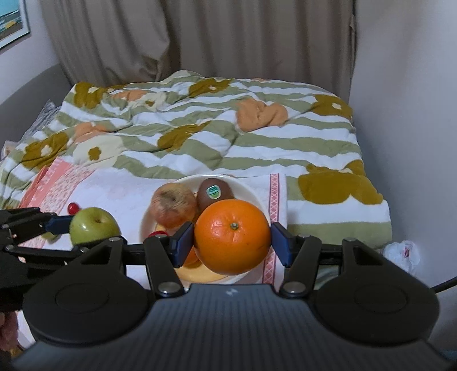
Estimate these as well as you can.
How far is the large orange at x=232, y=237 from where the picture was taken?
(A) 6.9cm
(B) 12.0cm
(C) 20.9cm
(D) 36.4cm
B

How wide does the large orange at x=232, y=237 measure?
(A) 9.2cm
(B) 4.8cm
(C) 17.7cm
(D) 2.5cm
B

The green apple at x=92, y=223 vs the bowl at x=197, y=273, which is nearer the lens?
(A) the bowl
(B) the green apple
B

